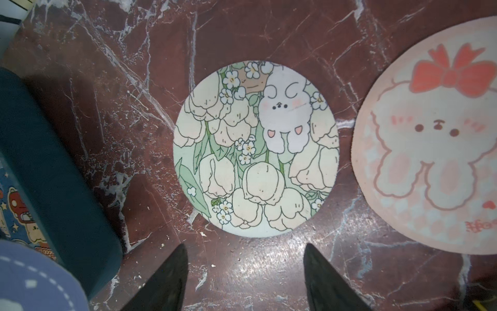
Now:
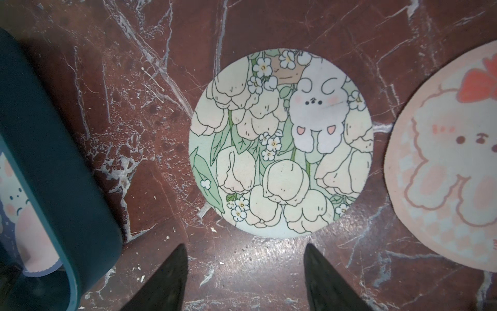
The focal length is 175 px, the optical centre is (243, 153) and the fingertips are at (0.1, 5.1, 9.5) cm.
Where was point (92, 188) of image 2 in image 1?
[92, 203]
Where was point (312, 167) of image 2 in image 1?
[286, 167]
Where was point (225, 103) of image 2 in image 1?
[202, 115]
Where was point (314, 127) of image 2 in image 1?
[283, 129]
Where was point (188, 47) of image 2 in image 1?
[165, 68]
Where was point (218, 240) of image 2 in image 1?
[208, 244]
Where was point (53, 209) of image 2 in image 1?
[54, 224]
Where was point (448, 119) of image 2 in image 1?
[405, 109]
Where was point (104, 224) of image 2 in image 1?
[104, 236]
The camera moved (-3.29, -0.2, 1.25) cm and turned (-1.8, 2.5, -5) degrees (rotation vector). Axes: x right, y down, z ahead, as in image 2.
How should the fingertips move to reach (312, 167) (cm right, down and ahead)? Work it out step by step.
Match in image 1: (286, 167)
Lens distortion: small
Corrected for the turn = (286, 167) rotated by (1.8, -2.5, 5) degrees = (277, 165)
Shift in x = 277 - 312 = -35 px
Pixels from centre = 277 - 243 = 34 px
Depth = (focal length * move right - pixels from centre * move ahead) / shift = (175 * (-3.29) - 34 * 1.25) / (-35) = (-575.75 - 42.5) / (-35) = -618.25 / (-35) = 17.7 cm
Right of the camera = (x - centre x) * depth / focal length = (312 - 243) * 17.7 / 175 = 7.0 cm
Down from the camera = (y - centre y) * depth / focal length = (167 - 153) * 17.7 / 175 = 1.4 cm
Offset = (right, down, depth) - fingertips = (7.0, 1.4, 17.7) - (0.1, 5.1, 9.5) = (6.9, -3.7, 8.2) cm
Is that point where the fingertips would close? no
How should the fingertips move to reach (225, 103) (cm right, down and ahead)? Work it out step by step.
Match in image 1: (202, 115)
Lens distortion: small
Corrected for the turn = (202, 115) rotated by (1.8, -2.5, 5) degrees = (197, 105)
Shift in x = 197 - 225 = -28 px
Pixels from centre = 197 - 243 = -46 px
Depth = (focal length * move right - pixels from centre * move ahead) / shift = (175 * (-3.29) - (-46) * 1.25) / (-28) = (-575.75 - (-57.5)) / (-28) = -518.25 / (-28) = 18.5 cm
Right of the camera ≈ -1.9 cm
Down from the camera ≈ -4.9 cm
Offset = (right, down, depth) - fingertips = (-1.9, -4.9, 18.5) - (0.1, 5.1, 9.5) = (-2.0, -10.0, 9.0) cm
Is that point where the fingertips would close? no
